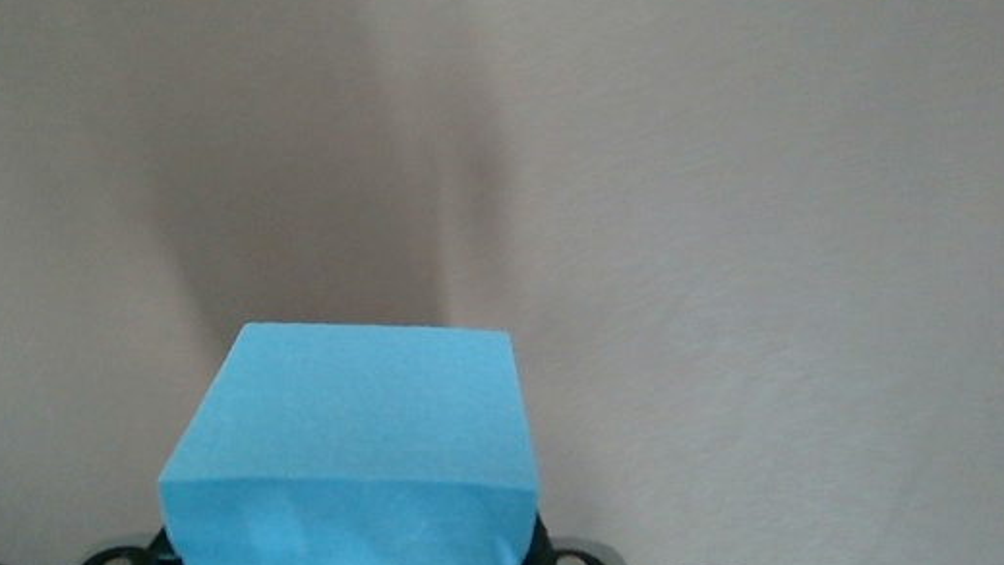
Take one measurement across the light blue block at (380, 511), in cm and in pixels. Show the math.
Physical span ≈ 5.8 cm
Opposite edges: (165, 511), (534, 511)
Span in pixels = 534 - 165 = 369 px
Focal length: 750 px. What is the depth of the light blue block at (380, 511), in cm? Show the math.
Distance = focal length × physical span / span in pixels = 750 × 5.8 / 369 = 11.8 cm
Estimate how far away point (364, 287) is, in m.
0.21
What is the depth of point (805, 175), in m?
0.19
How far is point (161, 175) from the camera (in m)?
0.21
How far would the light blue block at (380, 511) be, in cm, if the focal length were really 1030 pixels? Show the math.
Distance = focal length × physical span / span in pixels = 1030 × 5.8 / 369 = 16.2 cm
